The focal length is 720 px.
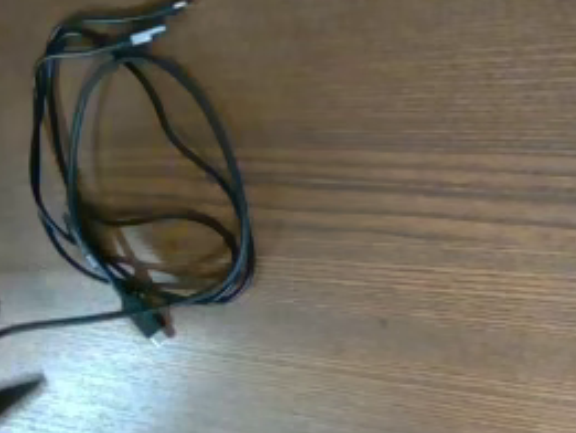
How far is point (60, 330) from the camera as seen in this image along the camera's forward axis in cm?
41.9

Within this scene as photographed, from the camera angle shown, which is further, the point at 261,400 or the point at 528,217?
the point at 261,400

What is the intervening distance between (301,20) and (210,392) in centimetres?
19.5

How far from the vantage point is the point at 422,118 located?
0.298m

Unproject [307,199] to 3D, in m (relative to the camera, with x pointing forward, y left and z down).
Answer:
(0.329, -0.009, -0.007)

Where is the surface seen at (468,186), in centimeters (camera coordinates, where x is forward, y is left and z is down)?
(29.5, -7.4, -1.2)

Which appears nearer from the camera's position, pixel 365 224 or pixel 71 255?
pixel 365 224

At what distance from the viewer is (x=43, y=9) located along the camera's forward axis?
14.75 inches

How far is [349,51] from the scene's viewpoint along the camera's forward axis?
12.03 inches

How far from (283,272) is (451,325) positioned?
82mm

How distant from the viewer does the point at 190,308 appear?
1.223 ft

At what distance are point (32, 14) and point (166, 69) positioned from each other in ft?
0.294

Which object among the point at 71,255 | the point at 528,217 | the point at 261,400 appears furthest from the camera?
the point at 71,255

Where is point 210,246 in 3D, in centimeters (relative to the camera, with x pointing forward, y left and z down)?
(35.8, 3.9, 1.5)

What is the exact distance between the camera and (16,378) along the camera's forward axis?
44.6 centimetres

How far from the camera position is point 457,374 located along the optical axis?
12.38 inches

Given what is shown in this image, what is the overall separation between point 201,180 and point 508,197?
0.480 ft

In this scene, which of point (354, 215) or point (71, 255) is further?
point (71, 255)

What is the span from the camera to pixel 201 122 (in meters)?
0.346

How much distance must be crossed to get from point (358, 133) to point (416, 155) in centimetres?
2.7

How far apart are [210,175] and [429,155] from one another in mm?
108

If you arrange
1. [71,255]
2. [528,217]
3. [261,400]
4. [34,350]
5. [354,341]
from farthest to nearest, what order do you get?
[34,350] → [71,255] → [261,400] → [354,341] → [528,217]

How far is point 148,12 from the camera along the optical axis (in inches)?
13.60
